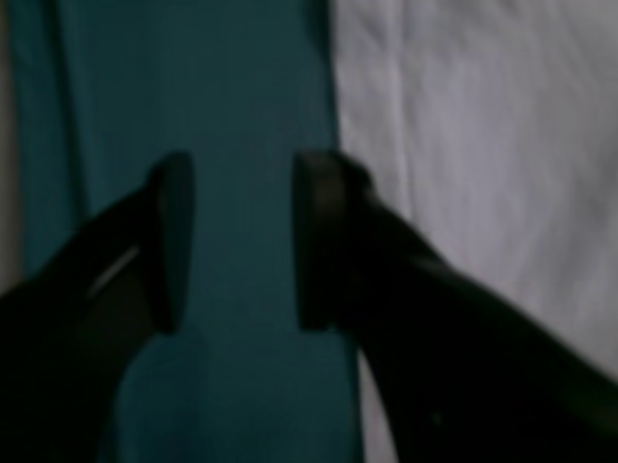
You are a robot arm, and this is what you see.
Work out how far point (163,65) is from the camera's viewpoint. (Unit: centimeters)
Its depth is about 18 cm.

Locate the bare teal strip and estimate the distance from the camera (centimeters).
(218,48), 19 cm

